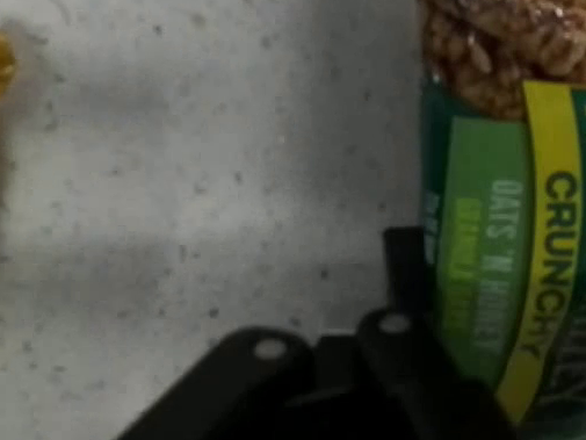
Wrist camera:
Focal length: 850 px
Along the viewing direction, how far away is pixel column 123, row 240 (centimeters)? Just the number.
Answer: 18.6
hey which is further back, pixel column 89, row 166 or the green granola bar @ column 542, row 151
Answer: pixel column 89, row 166
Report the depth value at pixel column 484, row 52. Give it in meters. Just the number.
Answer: 0.124
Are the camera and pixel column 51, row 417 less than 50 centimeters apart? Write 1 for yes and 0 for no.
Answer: 1
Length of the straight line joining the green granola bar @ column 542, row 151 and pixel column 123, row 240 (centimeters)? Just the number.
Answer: 9.6
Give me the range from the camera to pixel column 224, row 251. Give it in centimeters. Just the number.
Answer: 18.6
